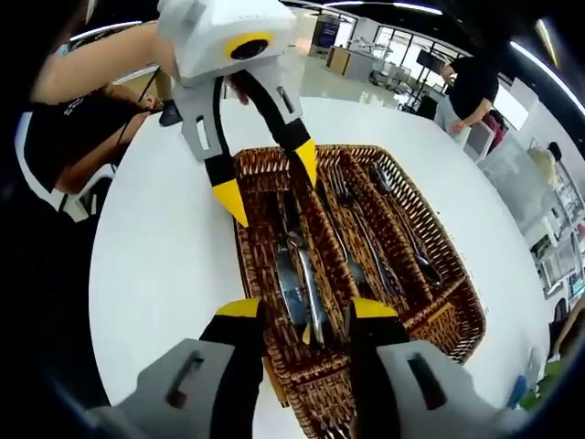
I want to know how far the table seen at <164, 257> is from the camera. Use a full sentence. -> From where the picture was taken, the table seen at <164, 257> is about 18.5 centimeters away.
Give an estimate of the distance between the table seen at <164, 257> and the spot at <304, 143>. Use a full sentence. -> Measured point to point, the table seen at <164, 257> and the spot at <304, 143> are 20.5 centimeters apart.
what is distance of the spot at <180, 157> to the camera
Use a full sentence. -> The z-distance from the camera to the spot at <180, 157> is 28.6 centimeters.
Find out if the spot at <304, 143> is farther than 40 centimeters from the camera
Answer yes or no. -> no
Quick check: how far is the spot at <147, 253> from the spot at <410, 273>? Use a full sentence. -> The segment joining the spot at <147, 253> and the spot at <410, 273> has a length of 31.9 centimeters.
